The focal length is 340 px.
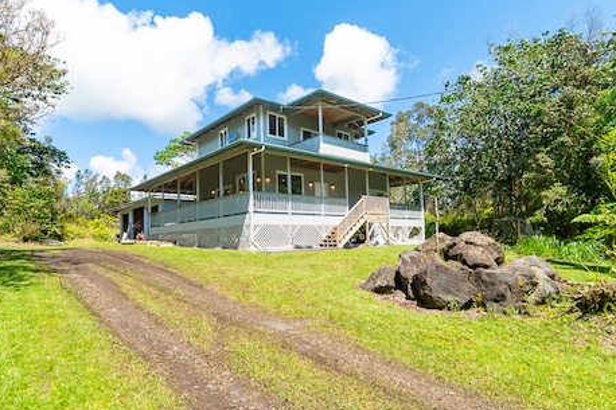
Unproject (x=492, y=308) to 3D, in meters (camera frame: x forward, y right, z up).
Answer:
(6.32, 3.30, -1.89)

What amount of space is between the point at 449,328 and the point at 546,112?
794 inches

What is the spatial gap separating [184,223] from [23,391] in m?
16.4

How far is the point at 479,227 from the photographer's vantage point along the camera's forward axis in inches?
999

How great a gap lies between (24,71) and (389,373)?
13442 millimetres

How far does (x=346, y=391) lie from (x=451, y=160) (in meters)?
26.1

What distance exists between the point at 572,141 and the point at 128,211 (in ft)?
105

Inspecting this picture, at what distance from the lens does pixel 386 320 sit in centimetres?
585

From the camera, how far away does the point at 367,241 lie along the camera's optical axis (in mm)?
17550

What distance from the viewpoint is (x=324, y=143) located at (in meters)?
19.5

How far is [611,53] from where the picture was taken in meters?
21.1

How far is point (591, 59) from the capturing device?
70.3 ft

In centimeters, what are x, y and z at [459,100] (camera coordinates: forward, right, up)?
(2601, 1085, 753)

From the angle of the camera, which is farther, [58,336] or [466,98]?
[466,98]

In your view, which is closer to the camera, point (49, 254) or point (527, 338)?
point (527, 338)

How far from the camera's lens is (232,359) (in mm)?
4145

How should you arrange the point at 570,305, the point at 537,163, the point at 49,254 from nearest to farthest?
the point at 570,305, the point at 49,254, the point at 537,163

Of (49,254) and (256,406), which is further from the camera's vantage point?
(49,254)

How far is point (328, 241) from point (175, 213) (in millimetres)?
9723

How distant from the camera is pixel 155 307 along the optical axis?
6.08 meters

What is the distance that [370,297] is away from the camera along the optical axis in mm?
7166

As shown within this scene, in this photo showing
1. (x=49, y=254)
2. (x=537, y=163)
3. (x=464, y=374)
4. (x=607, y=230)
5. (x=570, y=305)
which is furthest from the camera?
(x=537, y=163)

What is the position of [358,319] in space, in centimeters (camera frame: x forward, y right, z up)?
(586, 85, -199)
